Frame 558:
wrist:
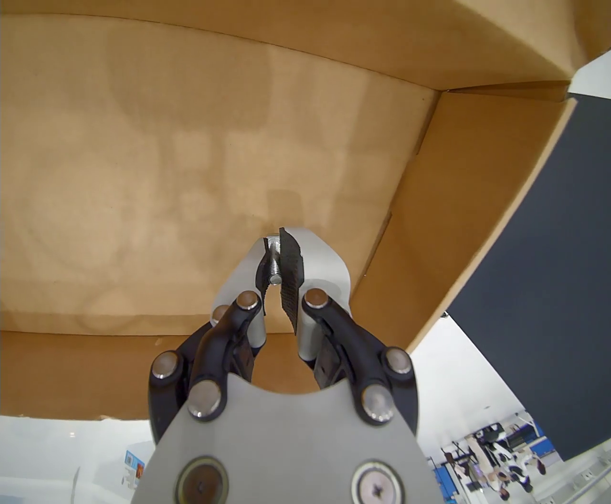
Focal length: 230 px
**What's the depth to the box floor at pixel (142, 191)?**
around 0.122 meters

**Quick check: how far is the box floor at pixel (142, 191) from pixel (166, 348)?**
around 0.128 meters

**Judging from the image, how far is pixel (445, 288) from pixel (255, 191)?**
around 0.113 meters

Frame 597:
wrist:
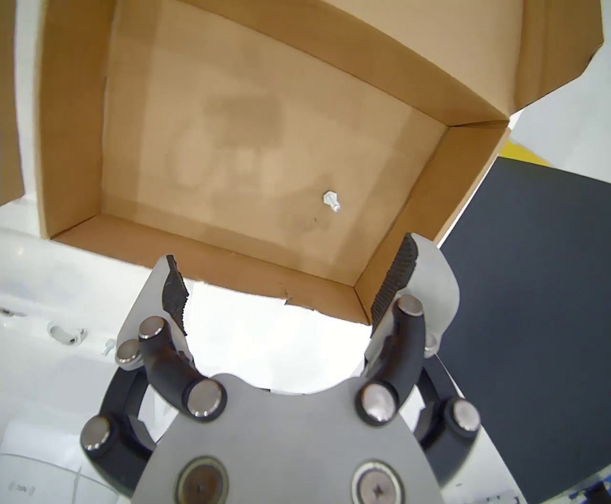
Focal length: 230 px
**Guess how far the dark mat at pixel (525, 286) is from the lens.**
around 0.630 meters

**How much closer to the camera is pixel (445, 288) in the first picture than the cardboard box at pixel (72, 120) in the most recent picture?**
0.057 meters

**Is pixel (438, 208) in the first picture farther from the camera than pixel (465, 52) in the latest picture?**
nope

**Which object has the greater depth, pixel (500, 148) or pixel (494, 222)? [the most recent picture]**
pixel (494, 222)

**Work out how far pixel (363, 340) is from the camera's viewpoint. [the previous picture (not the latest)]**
around 0.073 meters

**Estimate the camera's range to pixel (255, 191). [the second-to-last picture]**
around 0.132 meters

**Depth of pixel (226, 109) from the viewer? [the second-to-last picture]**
around 0.107 meters

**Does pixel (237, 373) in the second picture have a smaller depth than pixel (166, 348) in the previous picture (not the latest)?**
nope

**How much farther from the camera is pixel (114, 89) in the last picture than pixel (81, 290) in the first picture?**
0.035 meters

